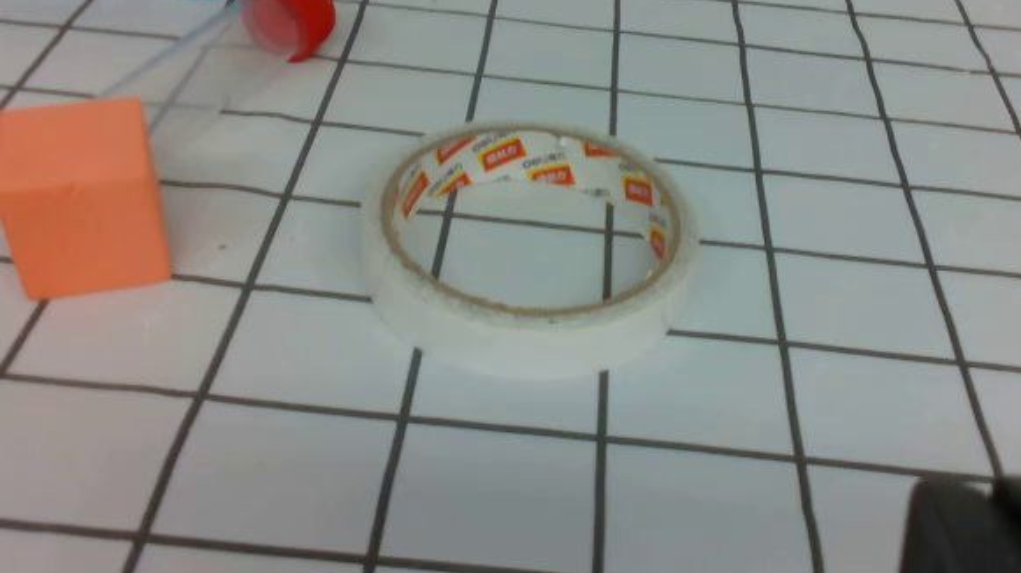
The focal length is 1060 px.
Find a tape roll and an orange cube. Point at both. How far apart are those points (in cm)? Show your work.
Tape roll: at (489, 336), depth ≈ 27.5 cm
Orange cube: at (79, 190), depth ≈ 26.8 cm
Offset in the image plane ≈ 10.8 cm
Depth offset = 27.5 - 26.8 = 0.7 cm
Straight-line distance = sqrt(offset in the image plane^2 + depth offset^2) = sqrt(10.8^2 + 0.7^2) = 10.8 cm
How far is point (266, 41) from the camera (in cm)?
36.8
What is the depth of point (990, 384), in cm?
30.2
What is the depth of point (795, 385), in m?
0.29
